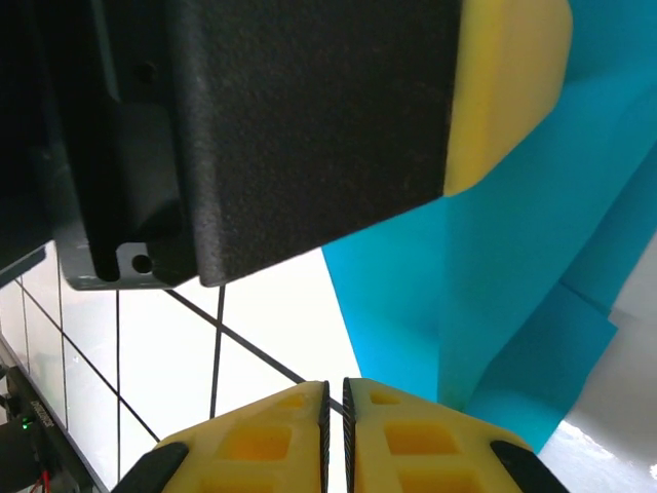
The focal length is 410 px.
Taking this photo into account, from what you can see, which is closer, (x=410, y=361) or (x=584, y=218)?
(x=584, y=218)

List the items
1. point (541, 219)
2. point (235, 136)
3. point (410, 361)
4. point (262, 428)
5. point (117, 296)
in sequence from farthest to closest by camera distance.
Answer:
1. point (117, 296)
2. point (410, 361)
3. point (541, 219)
4. point (262, 428)
5. point (235, 136)

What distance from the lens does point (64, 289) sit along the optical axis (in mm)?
307

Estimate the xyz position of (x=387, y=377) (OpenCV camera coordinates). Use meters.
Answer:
(0.018, 0.039, 0.125)

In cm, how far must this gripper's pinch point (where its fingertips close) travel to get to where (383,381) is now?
3.7

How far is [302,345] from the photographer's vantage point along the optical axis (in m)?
0.148

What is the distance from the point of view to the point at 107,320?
262 mm

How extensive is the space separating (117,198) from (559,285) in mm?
91

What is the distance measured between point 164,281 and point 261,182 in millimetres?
25

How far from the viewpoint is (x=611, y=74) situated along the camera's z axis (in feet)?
0.260

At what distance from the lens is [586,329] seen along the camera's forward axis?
8.9 cm

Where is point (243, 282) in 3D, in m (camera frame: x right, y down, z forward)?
(-0.034, 0.013, 0.165)

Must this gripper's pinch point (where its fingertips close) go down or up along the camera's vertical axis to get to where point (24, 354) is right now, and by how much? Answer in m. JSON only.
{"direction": "down", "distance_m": 0.074}

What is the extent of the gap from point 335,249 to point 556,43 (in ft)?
0.267

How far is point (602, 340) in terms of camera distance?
8.7 centimetres

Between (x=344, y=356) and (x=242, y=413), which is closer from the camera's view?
(x=242, y=413)

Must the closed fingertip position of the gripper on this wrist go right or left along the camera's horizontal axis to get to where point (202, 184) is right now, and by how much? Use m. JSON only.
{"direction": "left", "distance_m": 0.018}

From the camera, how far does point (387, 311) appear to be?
12.2 cm

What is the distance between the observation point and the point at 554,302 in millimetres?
92

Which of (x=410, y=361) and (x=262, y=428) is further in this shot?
(x=410, y=361)

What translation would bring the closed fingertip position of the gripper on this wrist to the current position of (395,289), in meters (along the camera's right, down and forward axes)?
(0.018, -0.023, 0.026)

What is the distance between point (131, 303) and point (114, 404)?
0.295 ft

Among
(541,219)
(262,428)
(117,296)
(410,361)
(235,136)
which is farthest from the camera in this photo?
(117,296)

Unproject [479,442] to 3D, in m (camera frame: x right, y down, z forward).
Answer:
(0.023, 0.030, 0.062)

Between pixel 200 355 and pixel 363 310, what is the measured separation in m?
0.103

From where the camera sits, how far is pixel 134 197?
6.2cm

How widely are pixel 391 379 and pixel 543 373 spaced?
0.144 ft
